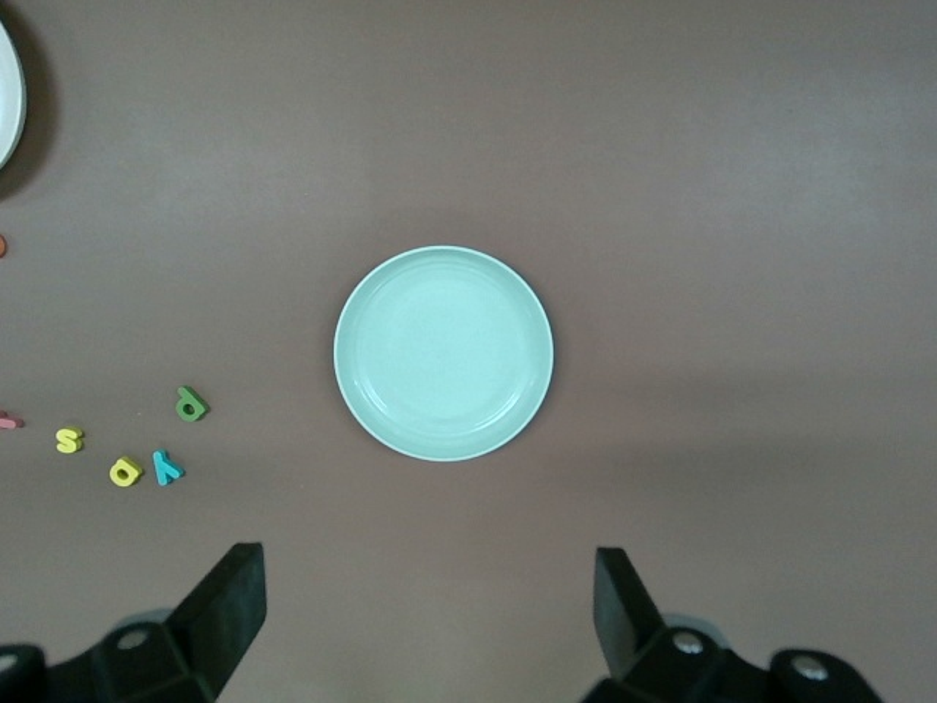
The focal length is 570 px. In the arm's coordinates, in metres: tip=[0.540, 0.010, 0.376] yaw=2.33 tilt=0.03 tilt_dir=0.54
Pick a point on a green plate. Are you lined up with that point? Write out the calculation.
Green plate: at (442, 355)
Going straight down, the gripper lands at: (459, 359)
Gap right in the image ≈ -0.015 m
Gap up in the image ≈ 0.005 m
Image right, in the arm's axes = (cos(yaw), sin(yaw)) = (cos(2.33), sin(2.33)) = (-0.688, 0.725)
Image up, in the arm's axes = (-sin(yaw), cos(yaw)) = (-0.725, -0.688)
Move = gap right · image right + gap up · image up = -0.015 · (-0.688, 0.725) + 0.005 · (-0.725, -0.688) = (0.007, -0.014) m
Goal = tip + move = (0.540, 0.010) + (0.007, -0.014) = (0.547, -0.004) m
Distance to move = √(0.007² + (-0.014)²) = 0.016 m
Lined up (within 0.02 m)? 0.016 < 0.02, so yes
